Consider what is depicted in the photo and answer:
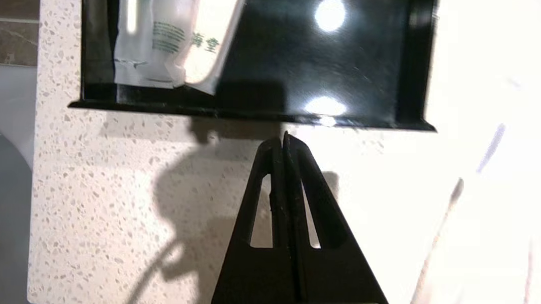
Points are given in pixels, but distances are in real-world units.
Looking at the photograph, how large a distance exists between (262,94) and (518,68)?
0.567 feet

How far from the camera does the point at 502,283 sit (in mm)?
231

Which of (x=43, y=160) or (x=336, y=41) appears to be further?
(x=43, y=160)

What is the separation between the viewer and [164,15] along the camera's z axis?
208 mm

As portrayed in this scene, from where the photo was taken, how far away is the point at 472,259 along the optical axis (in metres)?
0.23

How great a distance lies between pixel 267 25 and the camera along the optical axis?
0.22 m

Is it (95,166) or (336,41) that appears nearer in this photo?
(336,41)

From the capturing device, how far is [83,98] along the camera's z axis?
0.636ft

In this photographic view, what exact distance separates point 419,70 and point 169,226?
198 mm

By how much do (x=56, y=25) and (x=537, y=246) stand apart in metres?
0.38

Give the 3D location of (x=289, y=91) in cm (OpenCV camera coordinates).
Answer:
(1.3, -4.1, 22.3)

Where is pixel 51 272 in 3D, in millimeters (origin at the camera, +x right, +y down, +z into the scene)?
(-173, 95, 248)

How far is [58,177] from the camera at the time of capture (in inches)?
9.62

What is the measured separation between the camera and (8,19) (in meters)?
0.50

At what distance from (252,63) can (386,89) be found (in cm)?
9.1

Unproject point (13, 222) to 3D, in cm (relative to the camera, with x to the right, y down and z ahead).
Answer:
(-68.7, 18.8, 83.7)

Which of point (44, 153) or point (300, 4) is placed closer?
point (300, 4)

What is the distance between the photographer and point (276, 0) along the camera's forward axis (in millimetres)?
218

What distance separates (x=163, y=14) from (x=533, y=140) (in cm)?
25.8

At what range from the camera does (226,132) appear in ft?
0.78

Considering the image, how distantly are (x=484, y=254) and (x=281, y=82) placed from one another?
7.27 inches
